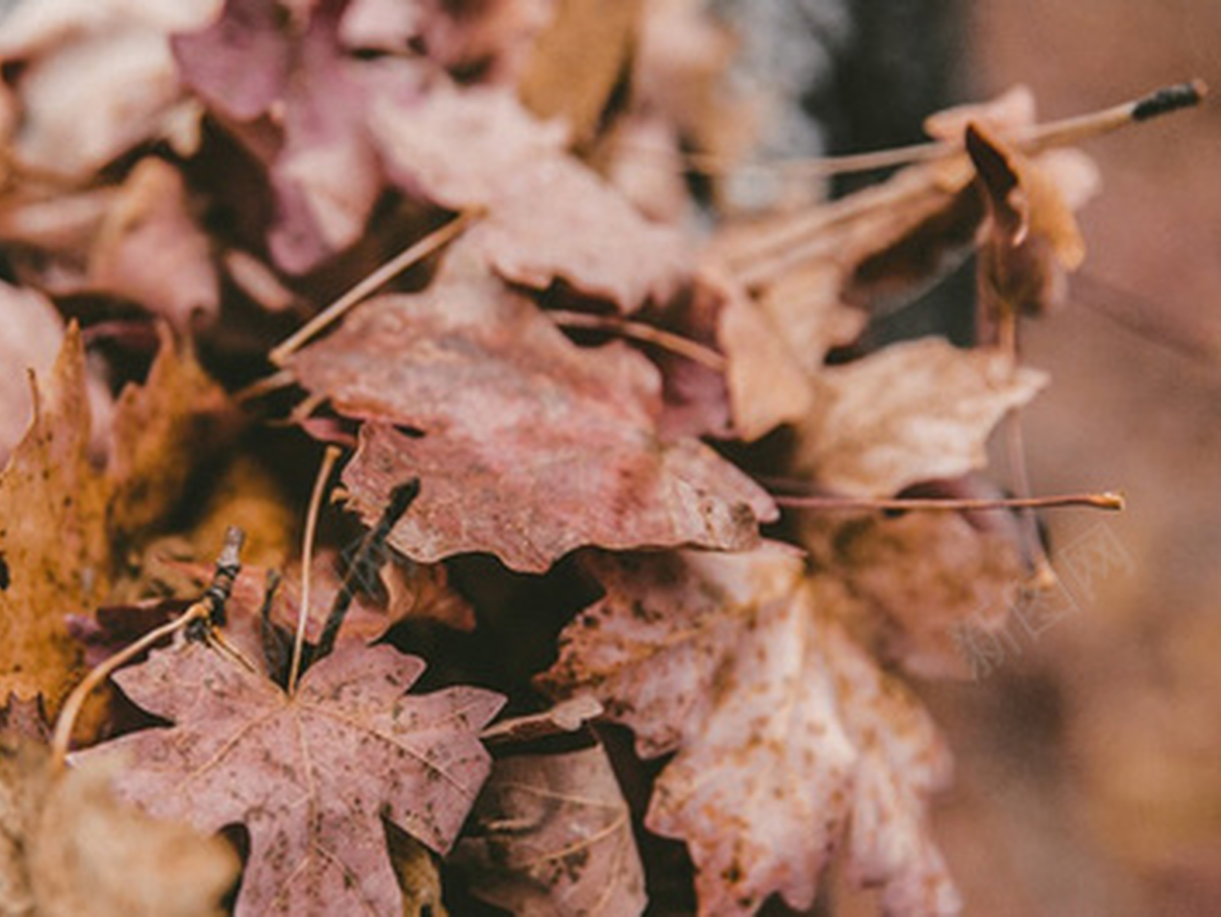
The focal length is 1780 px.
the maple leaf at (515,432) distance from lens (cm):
24
